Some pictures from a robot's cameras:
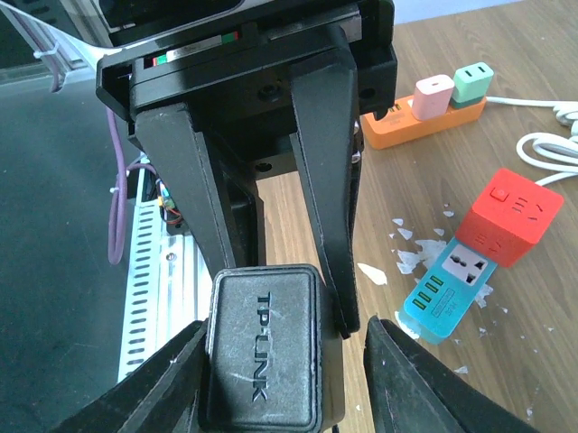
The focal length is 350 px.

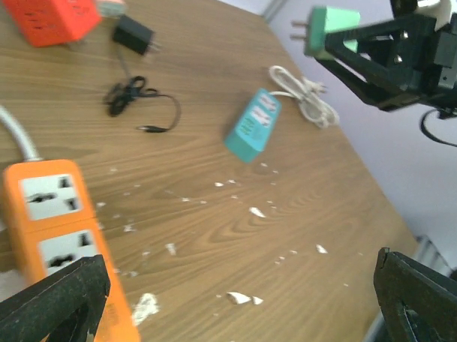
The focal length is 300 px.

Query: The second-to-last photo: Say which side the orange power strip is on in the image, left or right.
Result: right
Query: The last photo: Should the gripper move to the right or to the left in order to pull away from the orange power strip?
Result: right
